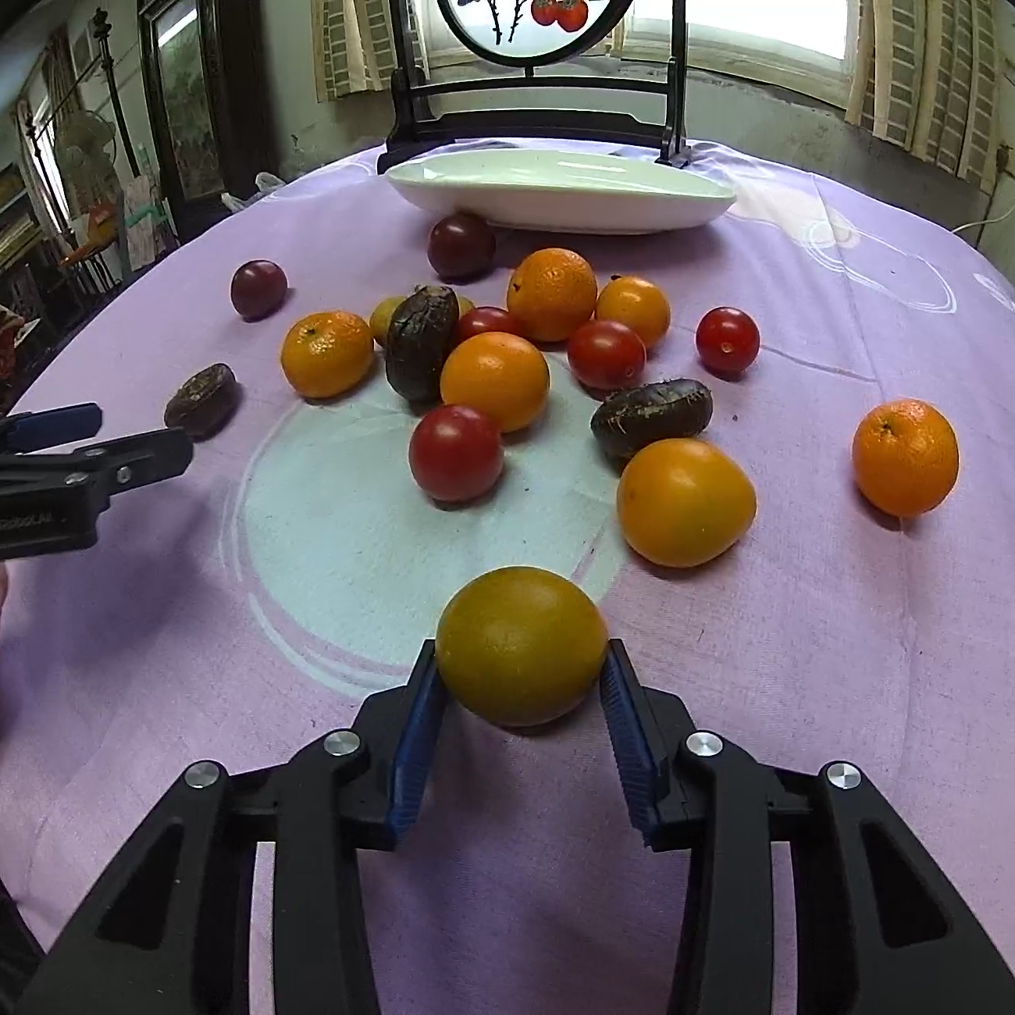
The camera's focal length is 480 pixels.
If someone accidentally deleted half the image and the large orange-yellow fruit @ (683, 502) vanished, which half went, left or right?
Right.
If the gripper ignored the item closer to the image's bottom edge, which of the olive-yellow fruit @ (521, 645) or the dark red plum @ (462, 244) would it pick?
The dark red plum.
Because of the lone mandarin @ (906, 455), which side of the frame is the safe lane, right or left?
Left.
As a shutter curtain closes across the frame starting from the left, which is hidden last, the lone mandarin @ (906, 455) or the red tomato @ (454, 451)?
The lone mandarin.
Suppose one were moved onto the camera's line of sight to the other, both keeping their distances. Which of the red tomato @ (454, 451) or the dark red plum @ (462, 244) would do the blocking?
The red tomato.
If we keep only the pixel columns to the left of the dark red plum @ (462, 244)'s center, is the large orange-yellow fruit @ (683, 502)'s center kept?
No.
